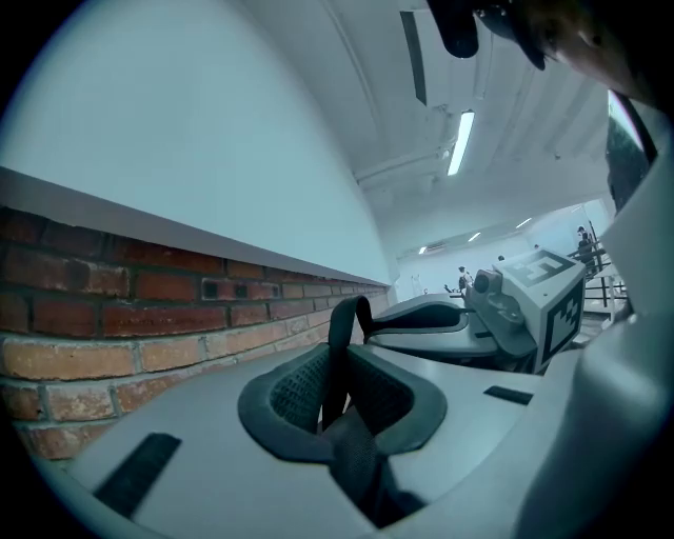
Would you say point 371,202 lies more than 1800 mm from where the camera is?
yes
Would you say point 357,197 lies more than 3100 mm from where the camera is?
no
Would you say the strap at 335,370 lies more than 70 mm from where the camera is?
yes
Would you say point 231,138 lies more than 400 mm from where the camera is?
no
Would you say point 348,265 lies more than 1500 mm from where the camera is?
no
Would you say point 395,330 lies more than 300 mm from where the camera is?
no
